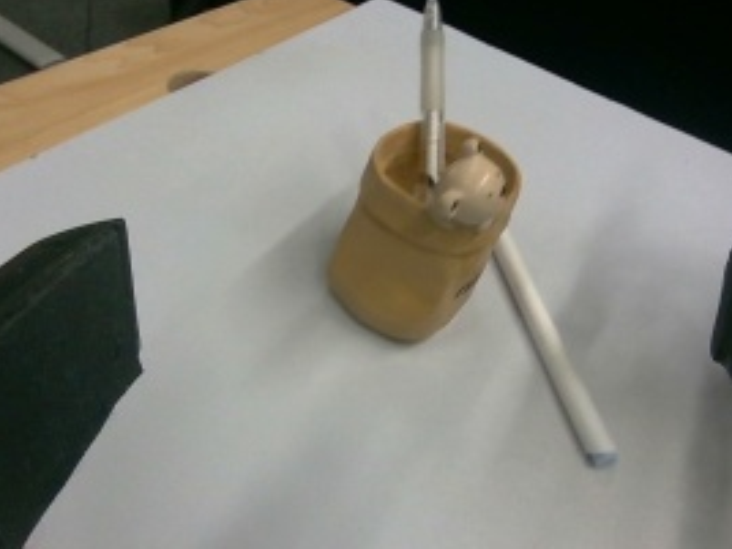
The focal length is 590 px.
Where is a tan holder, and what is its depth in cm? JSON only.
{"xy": [405, 269], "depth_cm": 26.0}
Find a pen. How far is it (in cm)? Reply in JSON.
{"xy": [430, 28], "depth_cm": 28.9}
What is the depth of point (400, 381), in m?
0.270
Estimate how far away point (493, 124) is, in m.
0.465
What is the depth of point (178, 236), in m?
0.304
